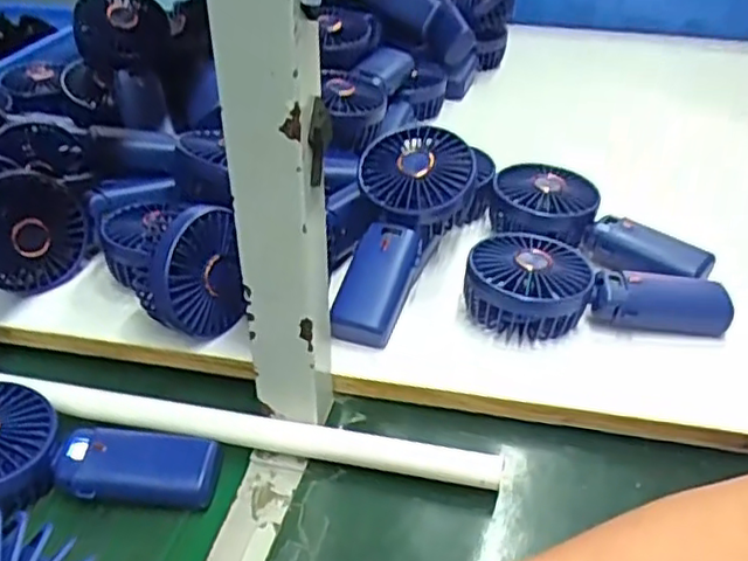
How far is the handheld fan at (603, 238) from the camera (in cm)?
61.6
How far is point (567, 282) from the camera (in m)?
0.52
